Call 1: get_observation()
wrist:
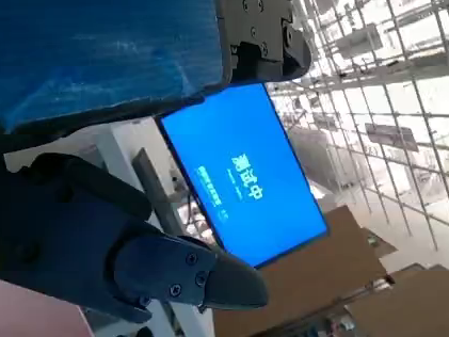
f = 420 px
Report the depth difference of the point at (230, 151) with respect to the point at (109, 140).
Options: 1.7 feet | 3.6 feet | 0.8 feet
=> 0.8 feet
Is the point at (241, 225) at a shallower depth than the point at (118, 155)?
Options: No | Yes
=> No
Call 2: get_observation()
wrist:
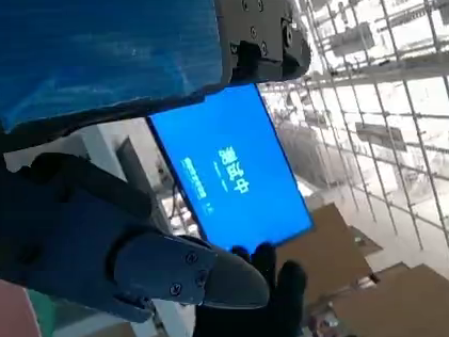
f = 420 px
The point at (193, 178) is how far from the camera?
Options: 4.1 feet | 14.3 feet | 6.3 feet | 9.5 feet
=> 4.1 feet
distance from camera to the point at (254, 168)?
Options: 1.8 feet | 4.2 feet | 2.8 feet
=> 4.2 feet
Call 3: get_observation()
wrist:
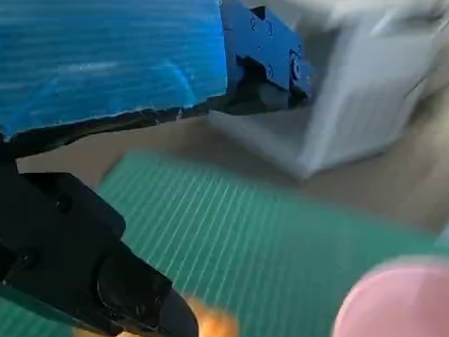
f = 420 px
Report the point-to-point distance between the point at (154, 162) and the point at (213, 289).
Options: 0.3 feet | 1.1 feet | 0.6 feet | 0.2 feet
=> 0.6 feet
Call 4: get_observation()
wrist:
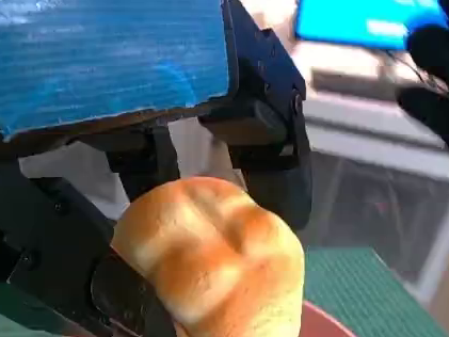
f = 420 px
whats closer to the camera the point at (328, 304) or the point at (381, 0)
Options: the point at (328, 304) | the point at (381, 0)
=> the point at (328, 304)
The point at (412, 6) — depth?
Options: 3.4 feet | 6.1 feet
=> 3.4 feet
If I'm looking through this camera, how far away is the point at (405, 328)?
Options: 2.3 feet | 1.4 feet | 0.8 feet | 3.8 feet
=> 1.4 feet
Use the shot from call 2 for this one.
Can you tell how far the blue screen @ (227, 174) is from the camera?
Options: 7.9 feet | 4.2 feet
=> 4.2 feet
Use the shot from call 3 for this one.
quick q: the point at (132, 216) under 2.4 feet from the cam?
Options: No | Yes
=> Yes
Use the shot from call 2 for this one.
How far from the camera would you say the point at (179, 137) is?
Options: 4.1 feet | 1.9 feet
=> 4.1 feet
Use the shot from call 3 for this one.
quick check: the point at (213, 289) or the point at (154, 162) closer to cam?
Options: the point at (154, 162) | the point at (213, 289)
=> the point at (213, 289)
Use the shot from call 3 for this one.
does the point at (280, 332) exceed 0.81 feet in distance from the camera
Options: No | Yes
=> Yes
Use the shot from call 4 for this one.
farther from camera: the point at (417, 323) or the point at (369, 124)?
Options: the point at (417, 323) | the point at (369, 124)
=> the point at (369, 124)
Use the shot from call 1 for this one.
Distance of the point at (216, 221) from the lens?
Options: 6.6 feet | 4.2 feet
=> 4.2 feet
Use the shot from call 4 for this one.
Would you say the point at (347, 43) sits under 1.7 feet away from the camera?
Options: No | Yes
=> No
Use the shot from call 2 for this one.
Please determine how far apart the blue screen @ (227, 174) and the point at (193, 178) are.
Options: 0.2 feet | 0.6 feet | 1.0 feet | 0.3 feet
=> 0.3 feet
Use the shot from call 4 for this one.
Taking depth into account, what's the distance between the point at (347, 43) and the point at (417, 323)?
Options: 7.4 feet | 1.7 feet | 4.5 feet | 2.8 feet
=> 2.8 feet
